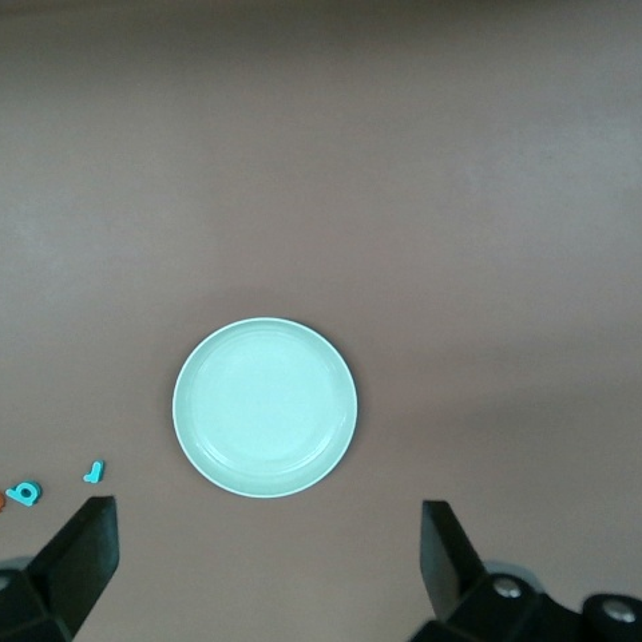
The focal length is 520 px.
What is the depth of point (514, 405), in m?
0.592
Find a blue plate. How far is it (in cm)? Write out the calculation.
Location: (265, 391)
Edges: (173, 407), (356, 407)
Size in the image = 356 - 173 = 183 px
True size ≈ 19.7 cm
Distance = focal length * true size / size in the image = 520 * 19.7 / 183 = 56.0 cm
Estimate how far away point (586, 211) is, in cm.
57.3
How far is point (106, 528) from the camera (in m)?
0.143
